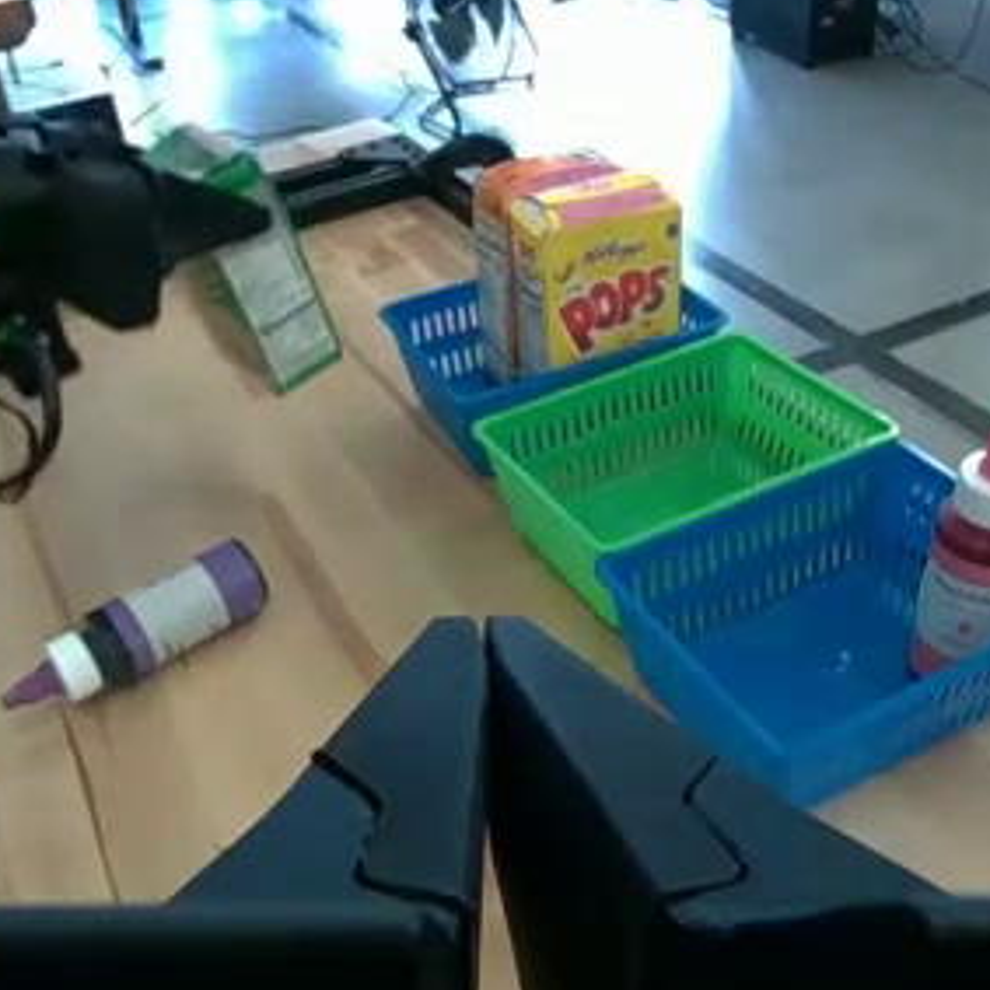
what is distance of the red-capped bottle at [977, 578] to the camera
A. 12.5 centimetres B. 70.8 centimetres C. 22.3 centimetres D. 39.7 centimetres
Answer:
D
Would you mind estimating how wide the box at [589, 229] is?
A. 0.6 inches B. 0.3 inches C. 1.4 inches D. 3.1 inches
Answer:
D
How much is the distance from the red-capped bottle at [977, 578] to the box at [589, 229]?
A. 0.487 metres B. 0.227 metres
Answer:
B
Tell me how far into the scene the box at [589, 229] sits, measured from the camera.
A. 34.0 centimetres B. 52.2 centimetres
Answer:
B
